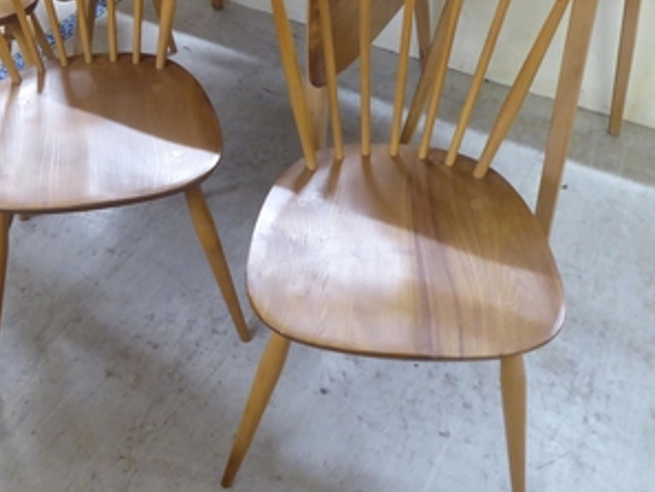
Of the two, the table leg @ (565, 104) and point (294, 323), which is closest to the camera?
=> point (294, 323)
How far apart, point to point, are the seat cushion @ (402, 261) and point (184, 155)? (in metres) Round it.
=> 0.4
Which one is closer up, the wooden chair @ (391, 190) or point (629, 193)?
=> wooden chair @ (391, 190)
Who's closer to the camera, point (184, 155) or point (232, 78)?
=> point (184, 155)
